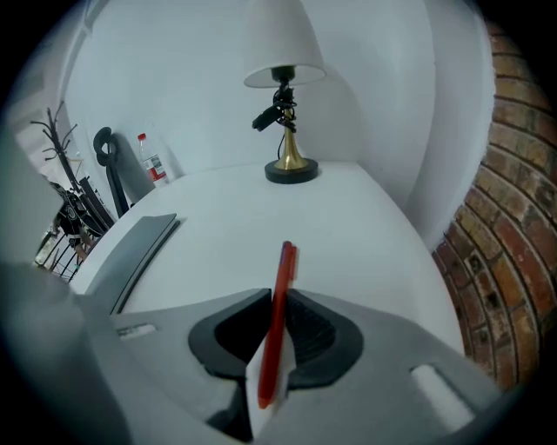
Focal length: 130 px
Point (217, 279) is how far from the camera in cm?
12.7
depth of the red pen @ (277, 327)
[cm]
9.3
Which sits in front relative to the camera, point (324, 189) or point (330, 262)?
point (330, 262)
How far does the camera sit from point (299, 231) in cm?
16.8
